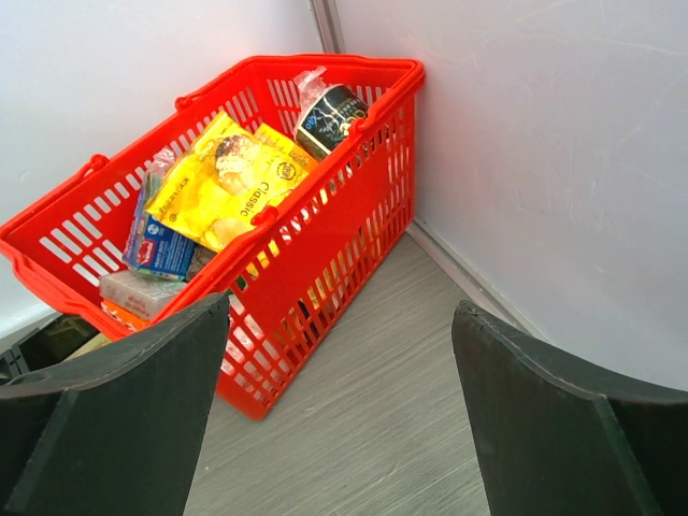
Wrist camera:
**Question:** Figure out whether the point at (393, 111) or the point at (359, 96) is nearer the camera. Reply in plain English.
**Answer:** The point at (393, 111), it seems.

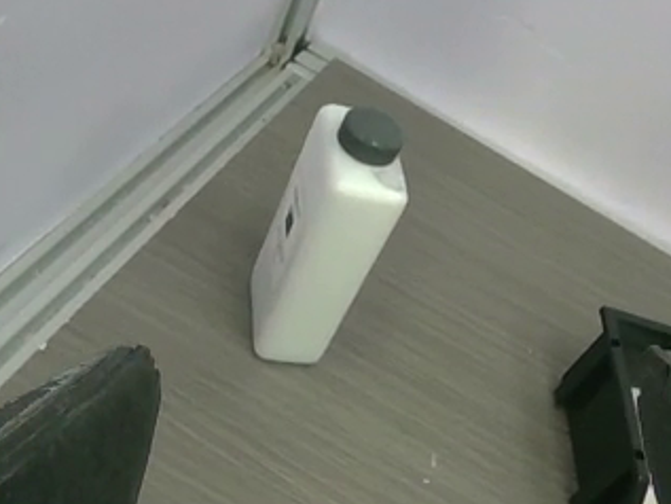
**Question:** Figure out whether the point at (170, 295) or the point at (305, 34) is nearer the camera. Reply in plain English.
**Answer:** The point at (170, 295), it seems.

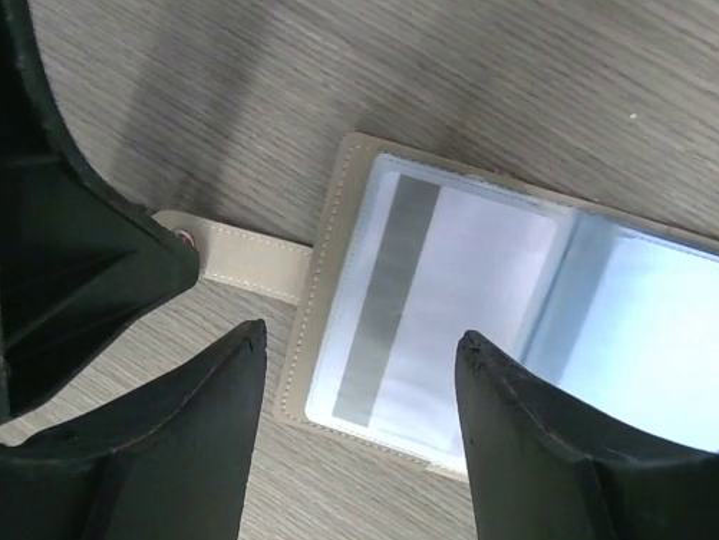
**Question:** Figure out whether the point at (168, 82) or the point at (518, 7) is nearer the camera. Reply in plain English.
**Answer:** The point at (518, 7), it seems.

